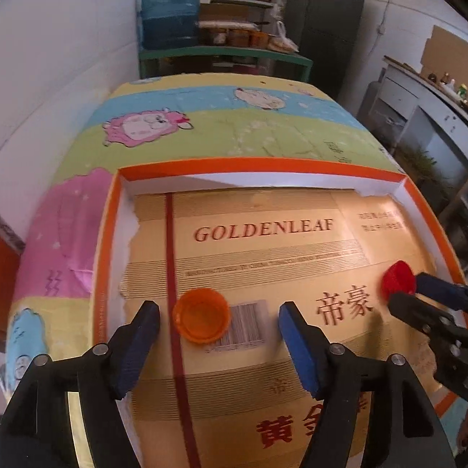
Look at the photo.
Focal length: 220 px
1. Distance between the cartoon-print quilt located at (x=211, y=114) and the orange translucent cap located at (x=202, y=315) please
In cm, please.
26.3 cm.
2. the orange translucent cap how wide
In cm, please.
2.9 cm.
